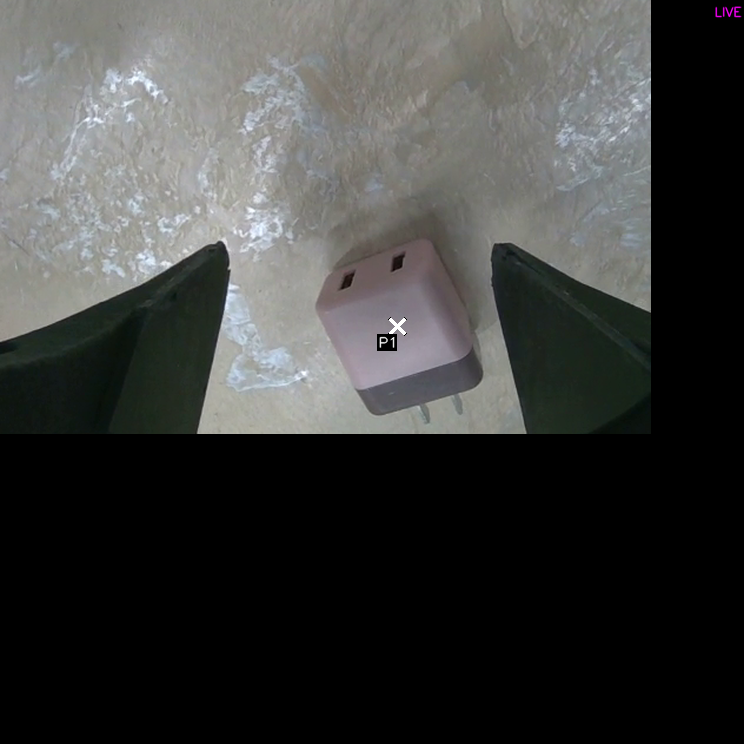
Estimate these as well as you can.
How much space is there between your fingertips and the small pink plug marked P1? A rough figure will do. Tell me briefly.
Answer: 0.02 metres in a straight line.
